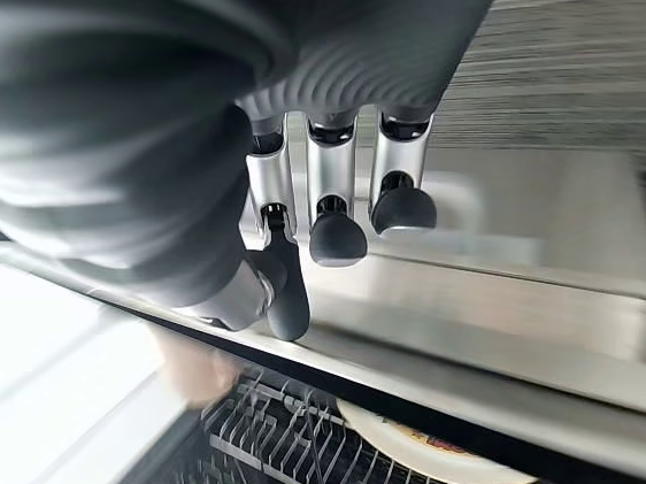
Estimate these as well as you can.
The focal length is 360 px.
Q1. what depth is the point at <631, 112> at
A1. 49.9cm

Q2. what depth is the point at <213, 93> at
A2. 5.4cm

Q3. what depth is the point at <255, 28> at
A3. 5.1cm

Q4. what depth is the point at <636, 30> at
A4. 46.6cm

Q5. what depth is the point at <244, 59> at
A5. 5.4cm

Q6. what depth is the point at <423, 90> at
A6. 8.6cm

